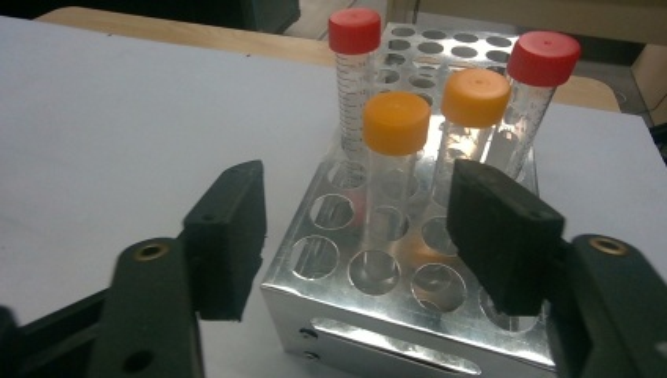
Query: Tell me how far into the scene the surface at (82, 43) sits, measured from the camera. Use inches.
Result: 16.6 in
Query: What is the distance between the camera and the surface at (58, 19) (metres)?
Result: 0.519 m
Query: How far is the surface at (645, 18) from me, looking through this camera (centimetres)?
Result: 115.6 cm
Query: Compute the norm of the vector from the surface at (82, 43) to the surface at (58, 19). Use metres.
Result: 0.163 m
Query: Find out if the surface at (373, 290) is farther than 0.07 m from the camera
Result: Yes
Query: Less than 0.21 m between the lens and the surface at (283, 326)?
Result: Yes
